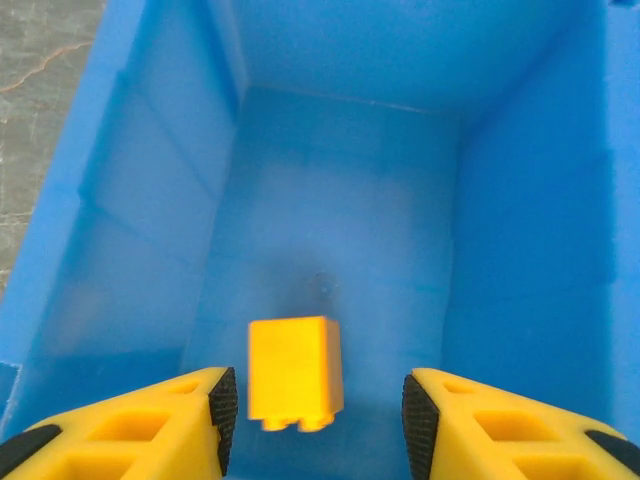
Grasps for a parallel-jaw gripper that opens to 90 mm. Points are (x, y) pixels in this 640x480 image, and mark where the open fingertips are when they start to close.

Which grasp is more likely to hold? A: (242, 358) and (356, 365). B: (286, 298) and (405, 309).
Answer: A

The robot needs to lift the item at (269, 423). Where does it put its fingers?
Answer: [[238, 357], [360, 377]]

